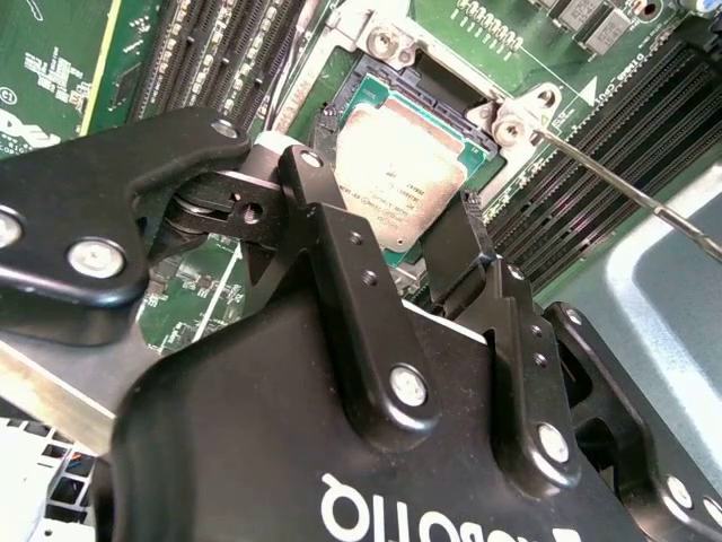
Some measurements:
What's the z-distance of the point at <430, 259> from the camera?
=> 14.9 centimeters
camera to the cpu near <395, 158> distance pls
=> 13.4 centimeters
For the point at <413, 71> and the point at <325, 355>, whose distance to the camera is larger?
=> The point at <413, 71>
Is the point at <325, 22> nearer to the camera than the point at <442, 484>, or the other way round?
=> The point at <442, 484>
